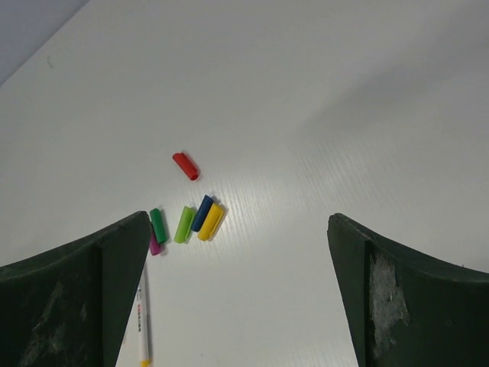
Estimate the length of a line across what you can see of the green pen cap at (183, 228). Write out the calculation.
True size ≈ 4.1 cm
Edge pixels: (180, 242), (190, 208)
Size in the image = √((190 − 180)² + (242 − 208)²) = 35 px
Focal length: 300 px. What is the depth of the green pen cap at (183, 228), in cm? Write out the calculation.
Distance = focal length × true size / size in the image = 300 × 4.1 / 35 = 35.1 cm
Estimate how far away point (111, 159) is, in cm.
42.7
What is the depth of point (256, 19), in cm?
34.8
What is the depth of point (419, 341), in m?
0.070
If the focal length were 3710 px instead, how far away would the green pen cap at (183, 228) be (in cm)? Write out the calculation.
Distance = focal length × true size / size in the image = 3710 × 4.1 / 35 = 434.6 cm
